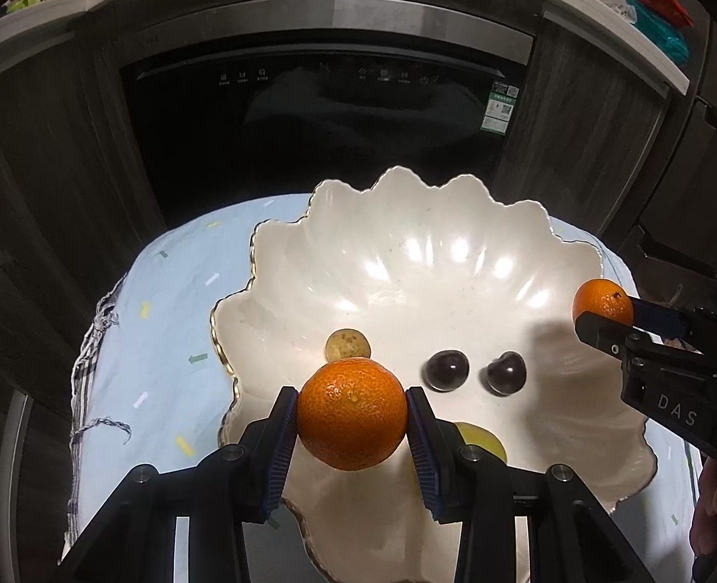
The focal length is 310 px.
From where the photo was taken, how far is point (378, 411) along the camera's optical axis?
0.312ft

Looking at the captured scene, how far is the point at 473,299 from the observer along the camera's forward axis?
23.8 cm

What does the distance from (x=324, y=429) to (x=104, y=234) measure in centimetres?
50.8

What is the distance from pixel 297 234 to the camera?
0.193 meters

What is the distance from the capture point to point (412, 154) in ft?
1.450

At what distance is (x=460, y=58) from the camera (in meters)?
0.317

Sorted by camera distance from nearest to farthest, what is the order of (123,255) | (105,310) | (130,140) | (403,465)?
(403,465), (105,310), (130,140), (123,255)

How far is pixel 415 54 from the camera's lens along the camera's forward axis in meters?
0.316

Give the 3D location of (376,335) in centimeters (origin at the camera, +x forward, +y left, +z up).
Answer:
(20.9, -1.2, -3.0)

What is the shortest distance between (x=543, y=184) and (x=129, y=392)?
2.089 ft

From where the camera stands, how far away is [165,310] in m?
0.211

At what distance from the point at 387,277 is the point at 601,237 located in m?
0.630

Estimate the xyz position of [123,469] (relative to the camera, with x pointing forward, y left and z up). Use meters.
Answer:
(0.131, 0.151, -0.110)

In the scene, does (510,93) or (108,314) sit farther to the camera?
(510,93)

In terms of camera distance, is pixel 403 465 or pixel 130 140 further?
pixel 130 140

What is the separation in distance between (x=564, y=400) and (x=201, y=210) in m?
0.588

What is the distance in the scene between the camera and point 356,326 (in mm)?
210
